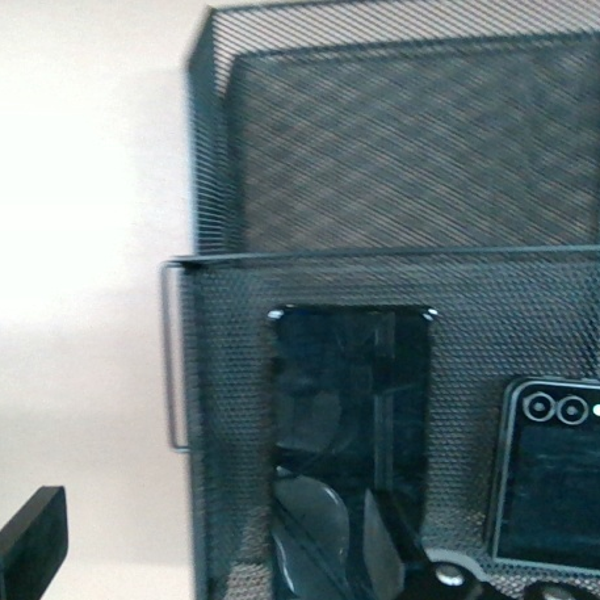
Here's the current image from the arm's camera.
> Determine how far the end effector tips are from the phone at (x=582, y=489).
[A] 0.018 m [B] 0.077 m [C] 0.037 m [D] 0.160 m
[D] 0.160 m
